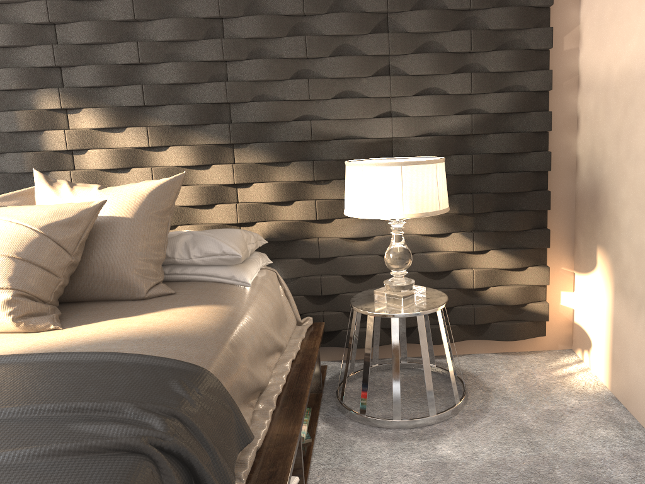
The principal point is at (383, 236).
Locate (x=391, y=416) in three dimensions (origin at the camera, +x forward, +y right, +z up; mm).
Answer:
(2424, 34, -786)

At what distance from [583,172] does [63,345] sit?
2367mm

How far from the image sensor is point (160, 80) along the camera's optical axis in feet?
8.86

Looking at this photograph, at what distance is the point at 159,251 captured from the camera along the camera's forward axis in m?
2.24

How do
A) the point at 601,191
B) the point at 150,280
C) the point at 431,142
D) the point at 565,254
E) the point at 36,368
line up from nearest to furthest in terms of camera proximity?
1. the point at 36,368
2. the point at 150,280
3. the point at 601,191
4. the point at 431,142
5. the point at 565,254

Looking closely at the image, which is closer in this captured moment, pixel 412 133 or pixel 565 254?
pixel 412 133

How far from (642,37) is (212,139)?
1965 mm

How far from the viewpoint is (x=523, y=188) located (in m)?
2.83

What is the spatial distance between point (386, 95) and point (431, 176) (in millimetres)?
673

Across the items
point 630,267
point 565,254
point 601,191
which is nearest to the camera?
point 630,267

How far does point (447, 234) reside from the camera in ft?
9.44

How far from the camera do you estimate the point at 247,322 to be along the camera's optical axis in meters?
2.07

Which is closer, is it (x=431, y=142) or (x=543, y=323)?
(x=431, y=142)

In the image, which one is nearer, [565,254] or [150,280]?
[150,280]

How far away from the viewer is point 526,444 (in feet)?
7.10

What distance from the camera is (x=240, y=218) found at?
2.80 metres

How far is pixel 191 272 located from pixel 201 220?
519 mm

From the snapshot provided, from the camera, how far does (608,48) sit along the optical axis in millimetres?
2439

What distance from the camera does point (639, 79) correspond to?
7.13 ft

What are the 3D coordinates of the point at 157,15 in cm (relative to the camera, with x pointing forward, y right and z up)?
(264, -107, 105)

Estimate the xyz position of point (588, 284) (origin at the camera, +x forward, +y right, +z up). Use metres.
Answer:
(2.79, 1.03, -0.24)

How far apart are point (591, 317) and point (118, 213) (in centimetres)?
222

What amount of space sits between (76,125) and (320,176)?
1.22 m
